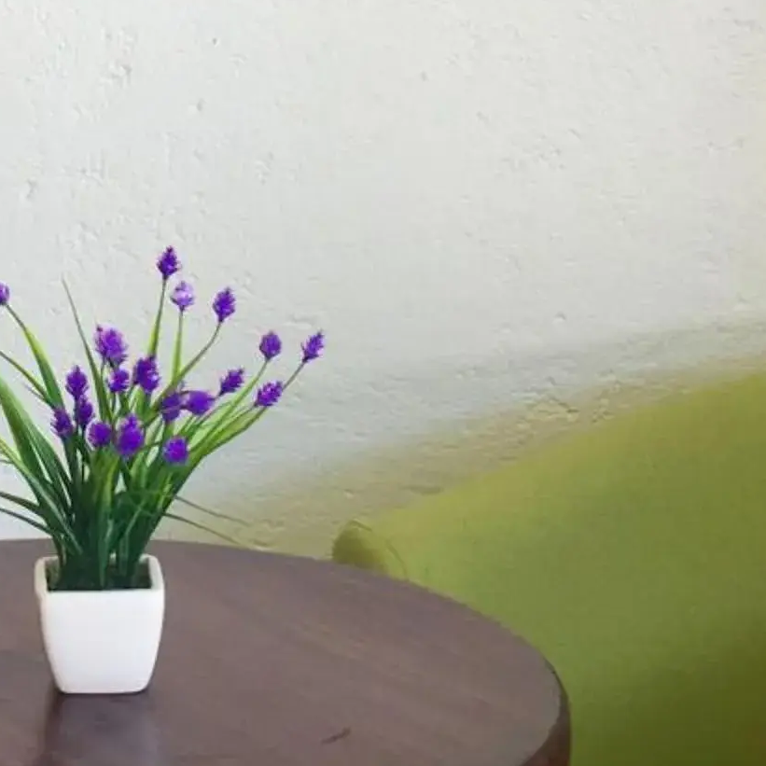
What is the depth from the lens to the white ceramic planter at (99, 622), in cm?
176.0
